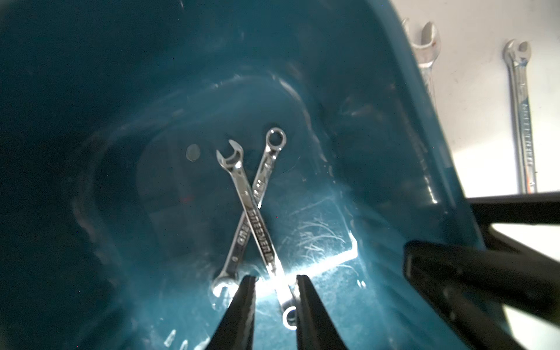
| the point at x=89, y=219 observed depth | 0.106 m |
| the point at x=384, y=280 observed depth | 0.121 m |
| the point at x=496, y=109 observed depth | 0.131 m |
